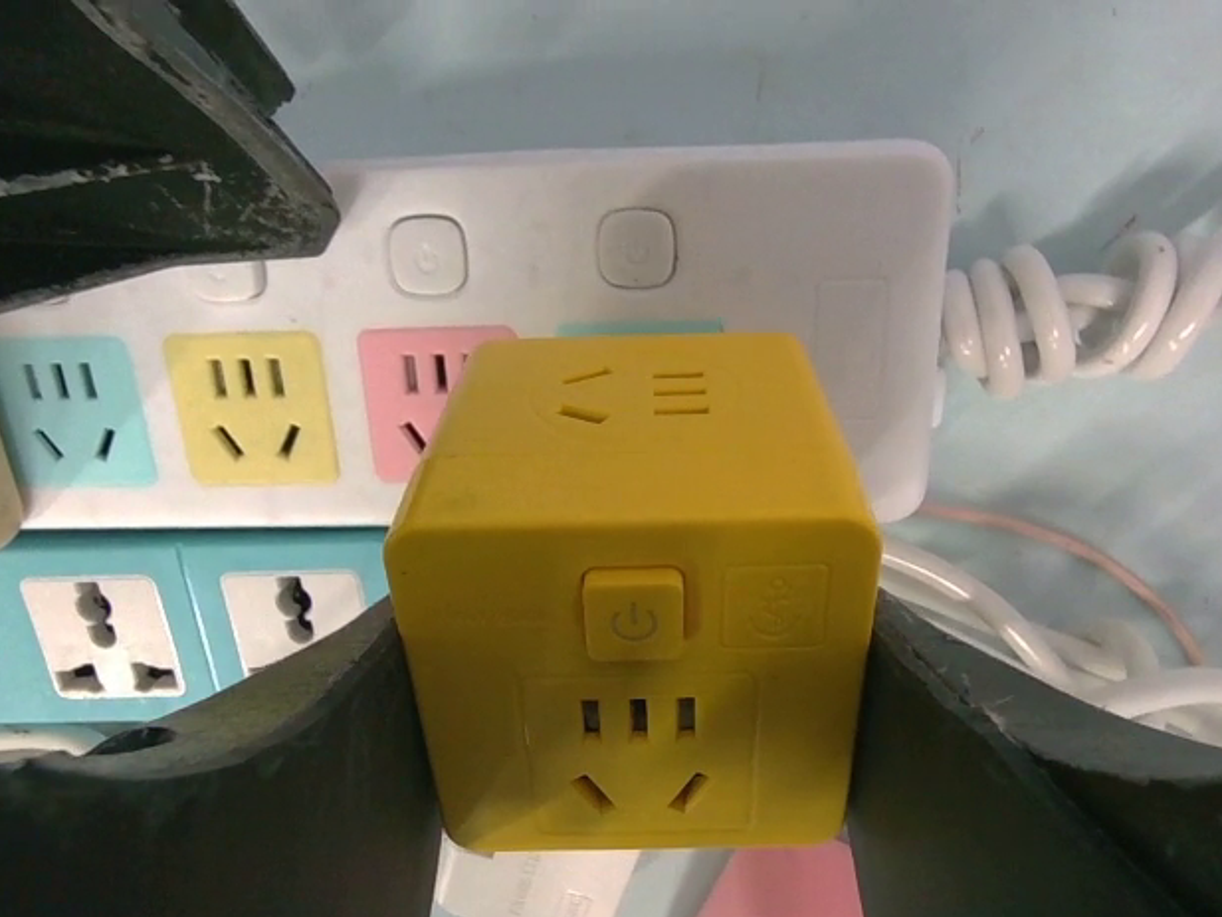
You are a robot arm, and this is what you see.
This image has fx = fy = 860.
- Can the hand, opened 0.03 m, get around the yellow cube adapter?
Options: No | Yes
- No
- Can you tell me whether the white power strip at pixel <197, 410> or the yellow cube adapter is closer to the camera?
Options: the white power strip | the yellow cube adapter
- the yellow cube adapter
